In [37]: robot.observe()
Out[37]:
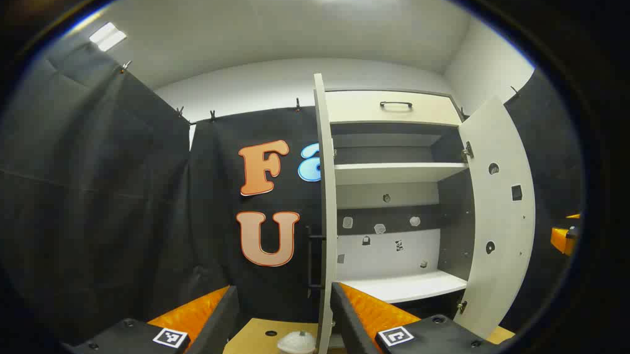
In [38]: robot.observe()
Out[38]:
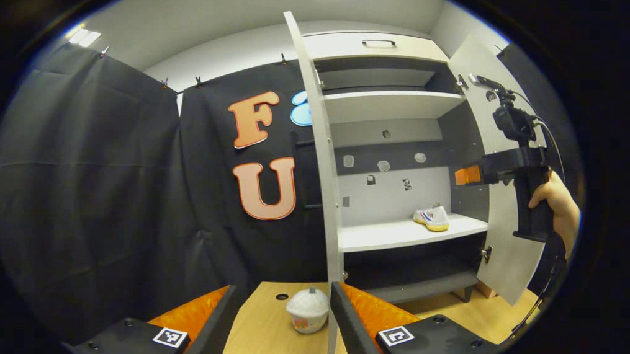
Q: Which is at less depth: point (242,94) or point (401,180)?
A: point (401,180)
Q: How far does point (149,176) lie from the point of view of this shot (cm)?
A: 64
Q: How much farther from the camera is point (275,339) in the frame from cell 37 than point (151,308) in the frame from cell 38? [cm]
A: 19
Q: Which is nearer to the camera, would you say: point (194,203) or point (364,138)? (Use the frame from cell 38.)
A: point (364,138)
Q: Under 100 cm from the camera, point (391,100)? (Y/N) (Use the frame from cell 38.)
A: Y
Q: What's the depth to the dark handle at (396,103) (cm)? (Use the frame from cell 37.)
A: 63
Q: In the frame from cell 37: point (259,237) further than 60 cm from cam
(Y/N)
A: Y
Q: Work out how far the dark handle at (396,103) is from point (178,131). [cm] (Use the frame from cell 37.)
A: 109
